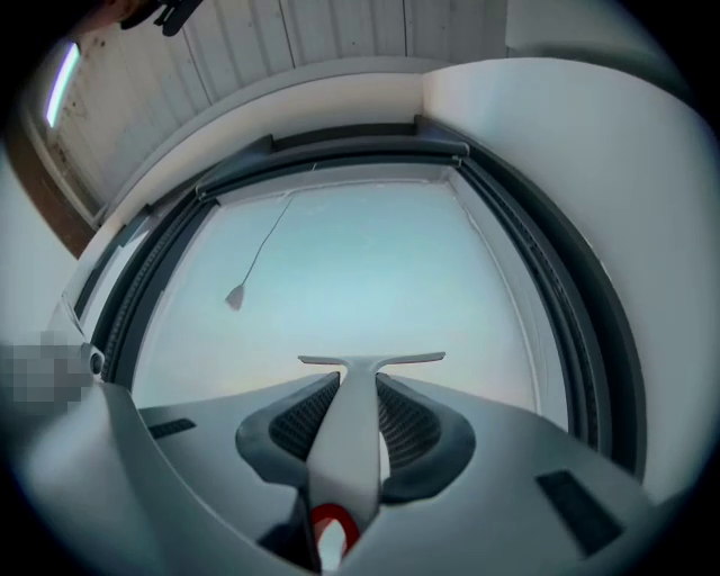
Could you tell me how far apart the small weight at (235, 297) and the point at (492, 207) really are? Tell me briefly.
Roughly 496mm.

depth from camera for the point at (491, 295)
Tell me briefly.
That's 221mm.

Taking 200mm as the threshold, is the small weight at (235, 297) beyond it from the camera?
Yes.

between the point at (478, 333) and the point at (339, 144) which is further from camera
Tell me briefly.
I'd go with the point at (339, 144).

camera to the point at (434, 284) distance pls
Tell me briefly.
Depth: 241mm.

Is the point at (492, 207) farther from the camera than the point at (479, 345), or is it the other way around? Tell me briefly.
Looks like the point at (492, 207).

